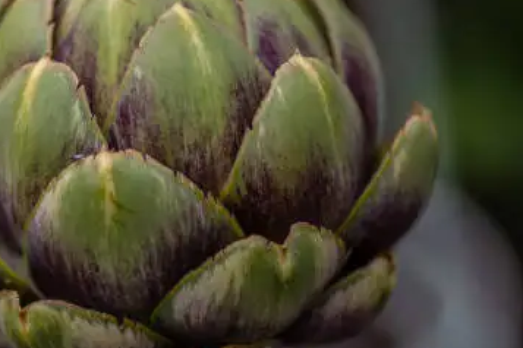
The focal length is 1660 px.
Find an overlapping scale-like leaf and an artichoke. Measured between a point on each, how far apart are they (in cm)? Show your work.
Overlapping scale-like leaf: pixel (122, 233), depth ≈ 29.7 cm
Artichoke: pixel (163, 177), depth ≈ 29.7 cm
Offset across the image ≈ 1.2 cm
Depth offset = 29.7 - 29.7 = 0.0 cm
Straight-line distance = √(offset across the image² + depth offset²) = √(1.2² + 0.0²) = 1.2 cm
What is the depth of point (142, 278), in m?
0.30
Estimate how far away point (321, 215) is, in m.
0.30
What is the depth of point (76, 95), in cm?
30.7
